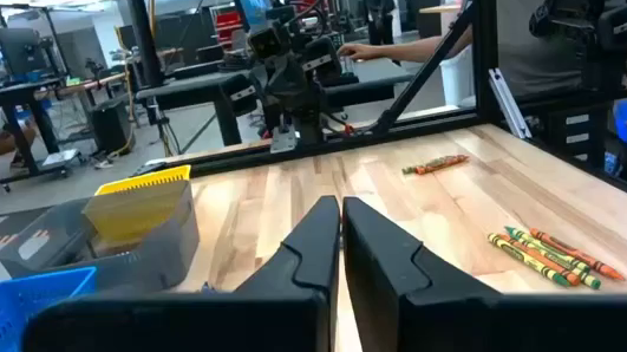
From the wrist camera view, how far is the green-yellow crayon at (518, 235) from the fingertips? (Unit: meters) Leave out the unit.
0.368
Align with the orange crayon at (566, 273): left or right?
right
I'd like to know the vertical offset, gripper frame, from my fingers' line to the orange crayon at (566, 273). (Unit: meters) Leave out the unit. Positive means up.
-0.166
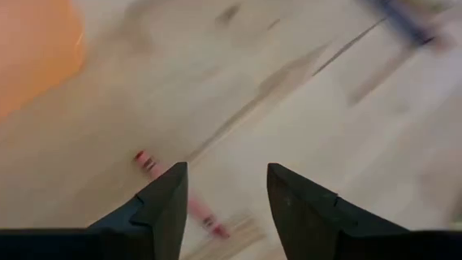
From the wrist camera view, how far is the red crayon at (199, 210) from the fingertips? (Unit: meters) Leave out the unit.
0.100
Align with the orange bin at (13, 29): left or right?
left
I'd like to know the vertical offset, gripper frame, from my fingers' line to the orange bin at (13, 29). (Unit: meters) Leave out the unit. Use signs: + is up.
0.058
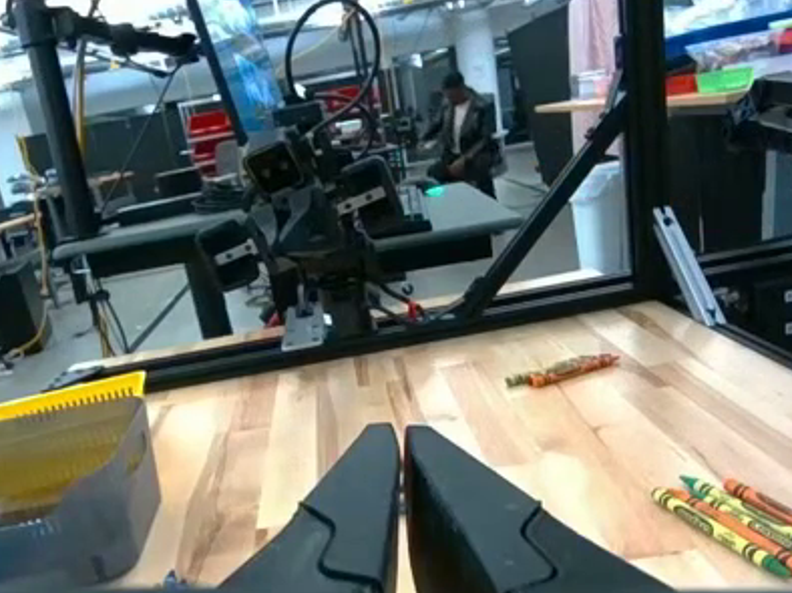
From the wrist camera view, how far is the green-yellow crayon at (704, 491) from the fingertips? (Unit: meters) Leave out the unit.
0.368
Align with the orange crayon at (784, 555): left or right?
right
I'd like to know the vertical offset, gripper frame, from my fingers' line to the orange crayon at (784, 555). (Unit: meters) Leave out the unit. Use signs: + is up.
-0.166
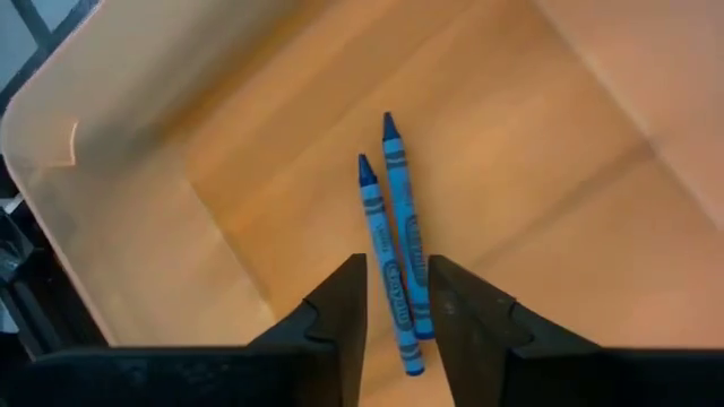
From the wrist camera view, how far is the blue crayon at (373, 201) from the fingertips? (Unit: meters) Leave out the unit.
0.044
